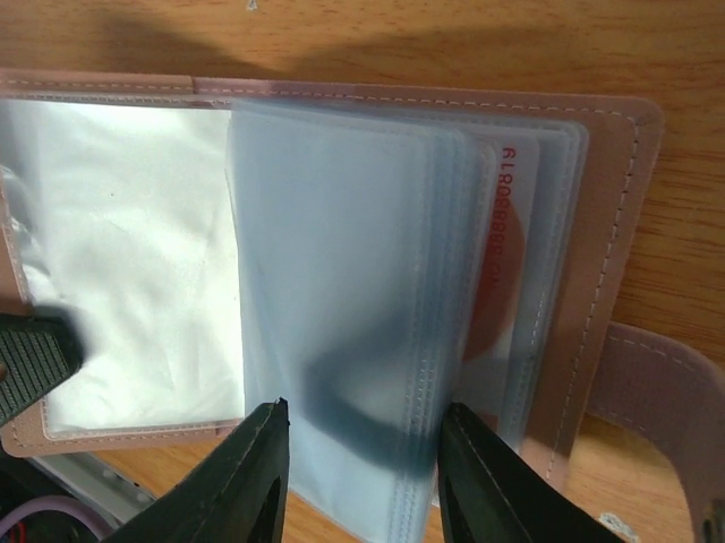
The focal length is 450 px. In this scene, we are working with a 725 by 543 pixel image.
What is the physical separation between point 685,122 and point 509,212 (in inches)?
1.22

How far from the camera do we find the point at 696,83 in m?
0.07

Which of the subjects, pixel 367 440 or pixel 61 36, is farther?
pixel 61 36

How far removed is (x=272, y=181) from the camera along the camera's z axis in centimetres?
9.2

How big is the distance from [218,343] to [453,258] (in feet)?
0.26

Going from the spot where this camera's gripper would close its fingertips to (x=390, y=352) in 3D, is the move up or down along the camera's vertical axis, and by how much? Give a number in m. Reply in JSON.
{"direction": "up", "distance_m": 0.018}

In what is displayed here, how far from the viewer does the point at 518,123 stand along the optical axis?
7.8cm

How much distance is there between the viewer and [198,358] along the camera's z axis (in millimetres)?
127

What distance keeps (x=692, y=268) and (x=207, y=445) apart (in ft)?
0.54

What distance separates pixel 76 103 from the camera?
0.10m

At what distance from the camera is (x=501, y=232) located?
0.256ft

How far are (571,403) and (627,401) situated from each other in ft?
0.03

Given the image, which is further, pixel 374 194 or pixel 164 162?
pixel 164 162

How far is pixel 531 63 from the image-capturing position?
3.15 inches

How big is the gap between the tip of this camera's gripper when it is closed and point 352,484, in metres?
0.02

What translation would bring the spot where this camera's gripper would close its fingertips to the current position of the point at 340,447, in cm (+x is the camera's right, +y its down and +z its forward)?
(-0.5, 0.6, 0.3)

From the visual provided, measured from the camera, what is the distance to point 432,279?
2.98 inches

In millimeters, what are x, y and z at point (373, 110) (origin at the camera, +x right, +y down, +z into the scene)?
(3, -33, 92)

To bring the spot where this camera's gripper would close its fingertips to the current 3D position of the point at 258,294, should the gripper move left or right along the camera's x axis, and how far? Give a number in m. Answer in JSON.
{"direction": "left", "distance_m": 0.024}

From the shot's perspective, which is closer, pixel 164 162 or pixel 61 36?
pixel 164 162

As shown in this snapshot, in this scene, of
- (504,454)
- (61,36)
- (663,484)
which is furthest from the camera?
(61,36)

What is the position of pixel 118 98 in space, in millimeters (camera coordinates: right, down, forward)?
(-56, -39, 103)

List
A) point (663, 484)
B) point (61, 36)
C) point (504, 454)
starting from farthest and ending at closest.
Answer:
point (61, 36) > point (663, 484) > point (504, 454)

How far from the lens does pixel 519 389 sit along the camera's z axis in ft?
0.29

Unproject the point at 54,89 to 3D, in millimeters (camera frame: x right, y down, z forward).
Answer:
(-71, -42, 103)

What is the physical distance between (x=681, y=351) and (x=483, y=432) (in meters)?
0.04
